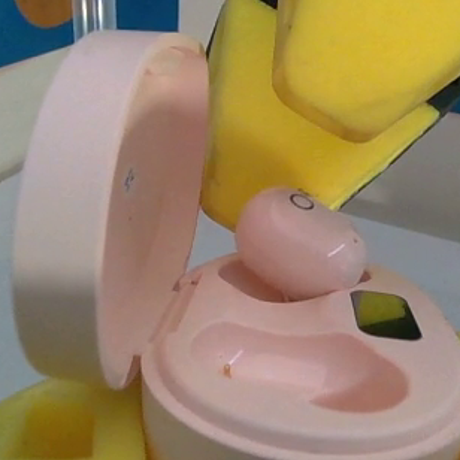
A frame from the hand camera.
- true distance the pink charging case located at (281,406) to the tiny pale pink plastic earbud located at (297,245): 3 cm.
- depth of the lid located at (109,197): 5 cm.
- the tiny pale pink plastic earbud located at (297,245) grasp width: 2 cm.
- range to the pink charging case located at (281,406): 6 cm.
